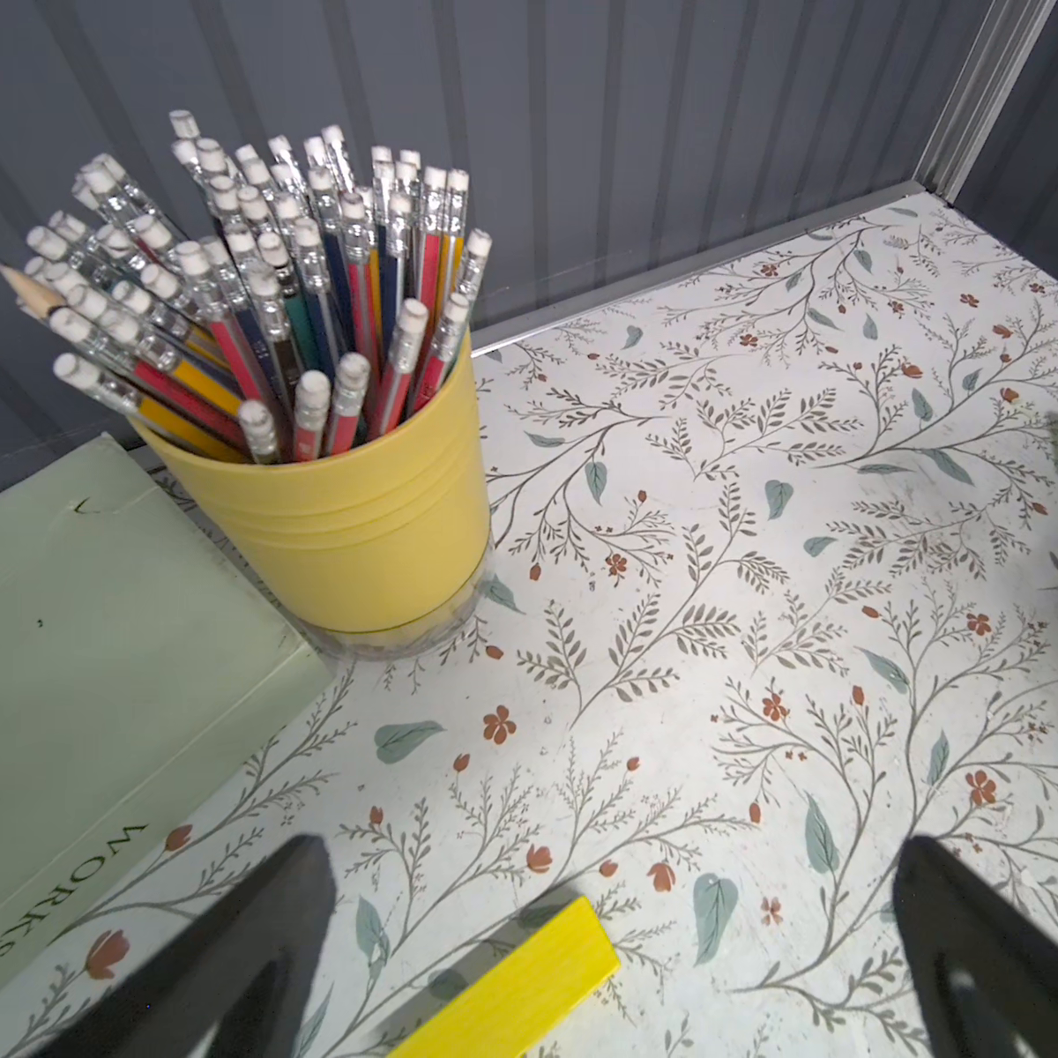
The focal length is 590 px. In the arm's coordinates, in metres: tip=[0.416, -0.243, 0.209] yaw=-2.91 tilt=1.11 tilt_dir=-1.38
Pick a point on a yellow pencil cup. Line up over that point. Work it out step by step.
Yellow pencil cup: at (360, 531)
Going straight down, the gripper lands at: (575, 941)
Gap right in the picture ≈ -0.083 m
Gap up in the picture ≈ 0.109 m
Picture right, in the arm's axes = (cos(yaw), sin(yaw)) = (cos(-2.91), sin(-2.91)) = (-0.973, -0.230)
Picture up, in the arm's axes = (-sin(yaw), cos(yaw)) = (0.230, -0.973)
Move = gap right * picture right + gap up * picture up = -0.083 * (-0.973, -0.230) + 0.109 * (0.230, -0.973) = (0.106, -0.087) m
Target = tip + move = (0.416, -0.243) + (0.106, -0.087) = (0.522, -0.330) m
Distance to move = sqrt(0.106^2 + (-0.087)^2) = 0.137 m
Lined up to begin with (within 0.02 m)? 0.137 >= 0.02, so no
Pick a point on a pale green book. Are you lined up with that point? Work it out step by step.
Pale green book: at (19, 696)
Going straight down, the gripper lands at: (575, 941)
Gap right in the picture ≈ -0.237 m
Gap up in the picture ≈ 0.080 m
Picture right, in the arm's axes = (cos(yaw), sin(yaw)) = (cos(-2.91), sin(-2.91)) = (-0.973, -0.230)
Picture up, in the arm's axes = (-sin(yaw), cos(yaw)) = (0.230, -0.973)
Move = gap right * picture right + gap up * picture up = -0.237 * (-0.973, -0.230) + 0.080 * (0.230, -0.973) = (0.249, -0.023) m
Target = tip + move = (0.416, -0.243) + (0.249, -0.023) = (0.665, -0.266) m
Distance to move = sqrt(0.249^2 + (-0.023)^2) = 0.250 m
Lined up (within 0.02 m)? 0.250 >= 0.02, so no
